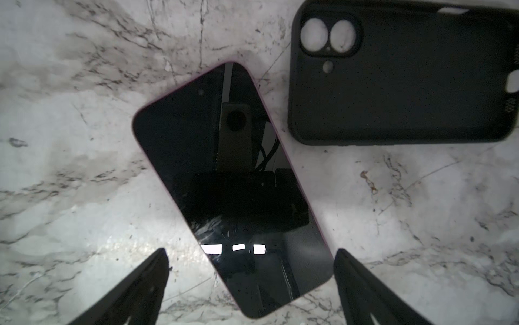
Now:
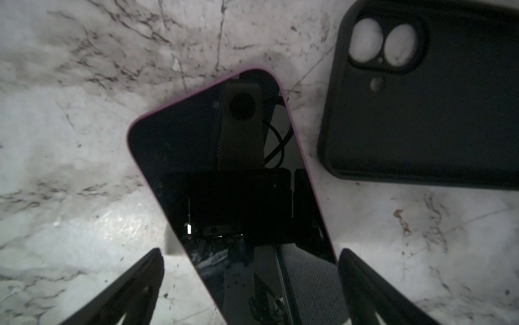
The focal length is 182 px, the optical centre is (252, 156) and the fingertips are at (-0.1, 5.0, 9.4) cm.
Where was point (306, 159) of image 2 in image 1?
[279, 135]
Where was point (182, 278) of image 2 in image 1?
[184, 250]
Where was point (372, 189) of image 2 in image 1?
[339, 154]
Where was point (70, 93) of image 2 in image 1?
[83, 96]
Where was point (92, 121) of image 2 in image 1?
[102, 117]
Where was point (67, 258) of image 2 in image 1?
[83, 240]
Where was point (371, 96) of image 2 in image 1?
[325, 77]
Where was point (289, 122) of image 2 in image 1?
[263, 107]
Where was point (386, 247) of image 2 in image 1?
[359, 206]
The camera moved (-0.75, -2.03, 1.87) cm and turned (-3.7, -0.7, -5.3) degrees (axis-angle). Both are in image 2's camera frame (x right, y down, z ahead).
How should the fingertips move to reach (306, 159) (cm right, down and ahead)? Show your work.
In image 1: (279, 135)
Lens distortion: small
Without the rotation = (279, 135) rotated by (3.7, 0.7, 5.3) degrees = (284, 126)
Shift in y = 126 - 159 = -33 px
Pixels from centre = 126 - 156 = -30 px
Depth = (focal length * move down - pixels from centre * move ahead) / shift = (182 * (-2.03) - (-30) * 1.87) / (-33) = (-369.46 - (-56.1)) / (-33) = -313.36 / (-33) = 9.5 cm
Right of the camera = (x - centre x) * depth / focal length = (306 - 252) * 9.5 / 182 = 2.8 cm
Down from the camera = (y - centre y) * depth / focal length = (159 - 156) * 9.5 / 182 = 0.2 cm
From the fingertips = (right, down, depth) - fingertips = (2.8, 0.2, 9.5) - (-0.1, 5.0, 9.4) = (2.9, -4.8, 0.1) cm
Would closing now pinch that exact spot? no
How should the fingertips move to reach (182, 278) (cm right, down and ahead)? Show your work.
In image 1: (184, 250)
Lens distortion: small
Without the rotation = (184, 250) rotated by (3.7, 0.7, 5.3) degrees = (181, 229)
Shift in y = 229 - 278 = -49 px
Pixels from centre = 229 - 156 = 73 px
Depth = (focal length * move down - pixels from centre * move ahead) / shift = (182 * (-2.03) - 73 * 1.87) / (-49) = (-369.46 - 136.51) / (-49) = -505.97 / (-49) = 10.3 cm
Right of the camera: about -3.9 cm
Down from the camera: about 6.5 cm
From the fingertips = (right, down, depth) - fingertips = (-3.9, 6.5, 10.3) - (-0.1, 5.0, 9.4) = (-3.8, 1.5, 0.9) cm
Would closing now pinch that exact spot? maybe
